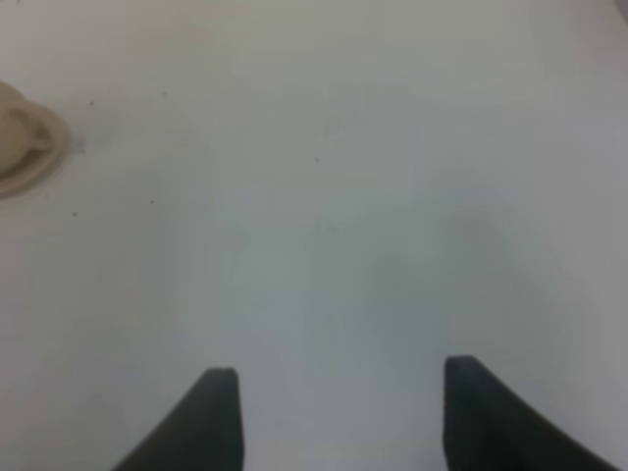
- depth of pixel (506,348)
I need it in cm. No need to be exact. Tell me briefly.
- Looking through the camera, pixel (506,348) is about 38cm away.
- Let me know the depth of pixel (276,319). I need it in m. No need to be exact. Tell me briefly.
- The range from the camera to pixel (276,319) is 0.41m.
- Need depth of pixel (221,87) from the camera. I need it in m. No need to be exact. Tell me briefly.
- The camera is separated from pixel (221,87) by 0.55m.
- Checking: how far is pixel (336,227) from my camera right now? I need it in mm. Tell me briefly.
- Relative to the camera, pixel (336,227) sits at a depth of 445mm.
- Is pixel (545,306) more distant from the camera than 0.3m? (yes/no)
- Yes
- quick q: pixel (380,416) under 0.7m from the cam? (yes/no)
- Yes
